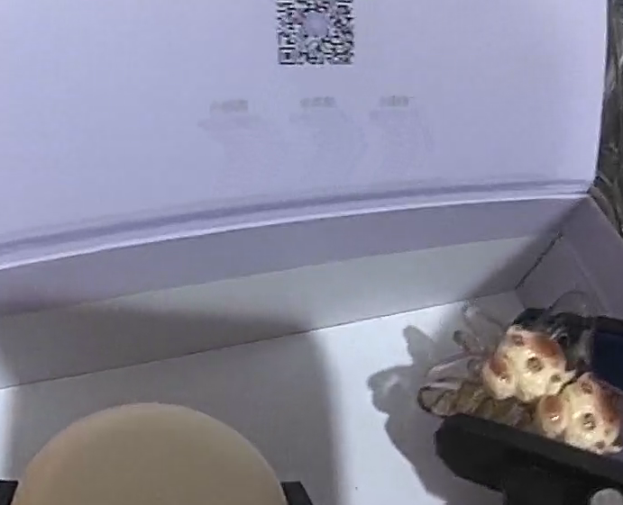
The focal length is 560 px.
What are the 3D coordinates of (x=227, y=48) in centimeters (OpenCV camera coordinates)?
(-1.5, -4.3, 11.0)

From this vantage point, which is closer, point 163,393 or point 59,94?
point 59,94

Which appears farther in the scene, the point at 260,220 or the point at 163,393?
the point at 163,393

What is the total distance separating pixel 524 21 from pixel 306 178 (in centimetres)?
8.2

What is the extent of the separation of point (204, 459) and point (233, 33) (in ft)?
0.278

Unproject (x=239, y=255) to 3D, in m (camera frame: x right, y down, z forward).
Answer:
(-0.017, 0.001, 0.134)

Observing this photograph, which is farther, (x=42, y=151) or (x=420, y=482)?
(x=420, y=482)

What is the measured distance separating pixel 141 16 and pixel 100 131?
25 mm

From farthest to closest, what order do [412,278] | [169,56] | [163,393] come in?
[412,278], [163,393], [169,56]

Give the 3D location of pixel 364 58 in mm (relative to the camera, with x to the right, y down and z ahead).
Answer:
(14, -45, 125)

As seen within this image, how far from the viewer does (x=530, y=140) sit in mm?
158

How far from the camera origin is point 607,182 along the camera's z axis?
0.231 meters

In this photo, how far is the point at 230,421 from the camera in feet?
0.498

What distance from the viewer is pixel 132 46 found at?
10.2cm

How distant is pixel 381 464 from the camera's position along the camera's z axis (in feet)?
0.512

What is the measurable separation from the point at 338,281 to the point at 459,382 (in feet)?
0.154

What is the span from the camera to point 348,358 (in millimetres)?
176

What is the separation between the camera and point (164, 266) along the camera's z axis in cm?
12.6

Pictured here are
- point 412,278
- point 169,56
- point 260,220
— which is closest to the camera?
point 169,56

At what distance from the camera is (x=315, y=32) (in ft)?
0.385

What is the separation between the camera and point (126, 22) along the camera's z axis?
99mm

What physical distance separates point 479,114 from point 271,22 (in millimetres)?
64

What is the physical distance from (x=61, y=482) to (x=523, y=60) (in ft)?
0.510
